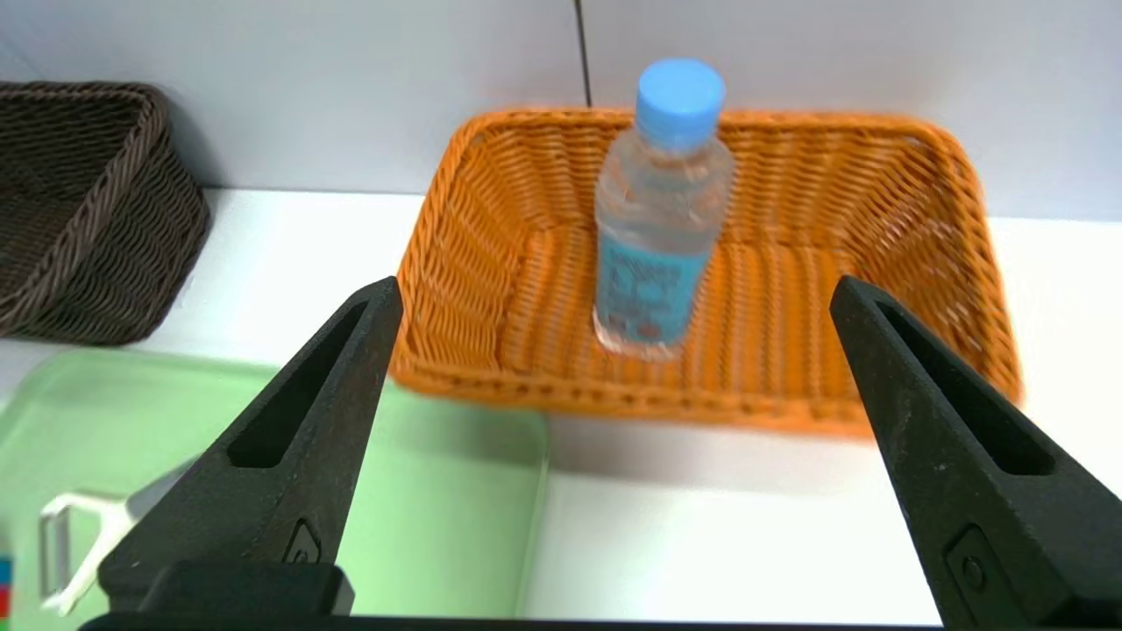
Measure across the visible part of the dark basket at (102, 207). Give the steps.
Actual size ~ 18.8 cm
Edge pixels: (105, 83), (105, 343)
Size in pixels = 343 - 83 = 260 px
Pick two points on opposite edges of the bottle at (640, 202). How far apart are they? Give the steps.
Actual size ~ 5.7 cm
Edge pixels: (596, 193), (722, 221)
Size in pixels = sqrt((722 - 596)**2 + (221 - 193)**2) = 129 px
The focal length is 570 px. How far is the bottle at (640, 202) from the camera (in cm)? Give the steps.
Distance = focal length * actual size / size in pixels = 570 * 5.7 / 129 = 25.2 cm
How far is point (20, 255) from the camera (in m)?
0.465
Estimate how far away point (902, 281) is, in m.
0.320
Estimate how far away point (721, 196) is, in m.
0.243
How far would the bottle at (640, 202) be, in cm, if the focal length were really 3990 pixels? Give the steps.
Distance = focal length * actual size / size in pixels = 3990 * 5.7 / 129 = 176.3 cm
